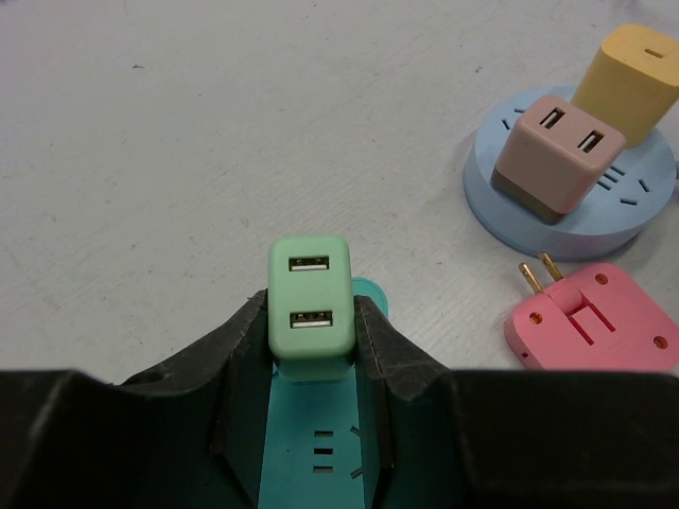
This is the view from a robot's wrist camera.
Need to know if the spot at pixel (273,99) is further from the camera than the spot at pixel (108,256). Reply YES or NO. Answer: YES
Guess how far the spot at pixel (204,249) is from the lens. Report lengths in centimeters. Answer: ~24.6 cm
The spot at pixel (273,99) to the spot at pixel (99,222), how far, in centimeters? Answer: ~14.3 cm
Which of the spot at pixel (99,222) and the spot at pixel (596,320) is the camera farther from? Answer: the spot at pixel (99,222)
Tell me the distance from the viewpoint to the spot at pixel (677,213). Report lengths in centimeters. Answer: ~23.0 cm
how far away is the spot at pixel (25,349) from the camera in this shot
Report lengths in centimeters. Answer: ~22.8 cm
